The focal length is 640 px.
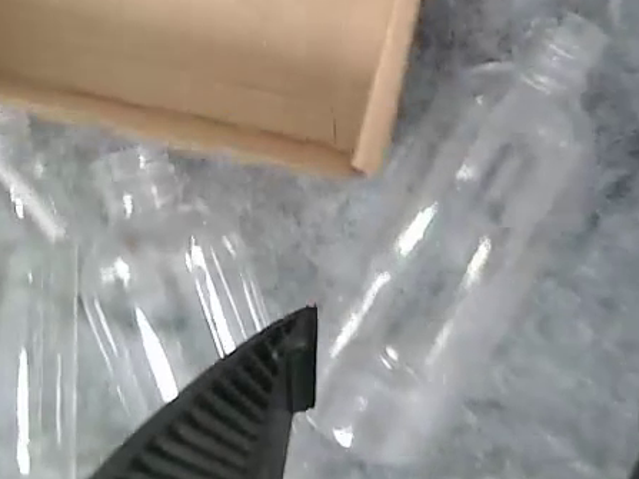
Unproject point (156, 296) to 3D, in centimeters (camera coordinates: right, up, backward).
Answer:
(-4.7, -1.7, -19.4)

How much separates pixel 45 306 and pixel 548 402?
0.492 ft

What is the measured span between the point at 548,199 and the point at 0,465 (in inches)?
7.25

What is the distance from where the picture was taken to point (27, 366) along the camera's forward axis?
20.5 centimetres

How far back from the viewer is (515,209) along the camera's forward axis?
0.17 metres

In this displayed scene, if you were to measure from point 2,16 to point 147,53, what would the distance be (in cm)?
4.2

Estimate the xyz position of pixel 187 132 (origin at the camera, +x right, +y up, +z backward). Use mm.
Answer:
(-35, 29, -176)

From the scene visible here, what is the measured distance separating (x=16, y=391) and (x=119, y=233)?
60mm

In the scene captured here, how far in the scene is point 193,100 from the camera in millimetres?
184

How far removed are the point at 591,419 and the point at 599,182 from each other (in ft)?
0.23

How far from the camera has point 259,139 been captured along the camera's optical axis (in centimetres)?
17.7

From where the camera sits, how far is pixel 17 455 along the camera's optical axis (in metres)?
0.21

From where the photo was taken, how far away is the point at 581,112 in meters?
0.17

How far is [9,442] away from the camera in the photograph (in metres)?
0.21

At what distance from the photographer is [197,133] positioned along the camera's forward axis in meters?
0.18

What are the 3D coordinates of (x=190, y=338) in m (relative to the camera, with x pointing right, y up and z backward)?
(-0.037, -0.029, -0.195)

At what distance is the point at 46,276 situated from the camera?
0.652 ft
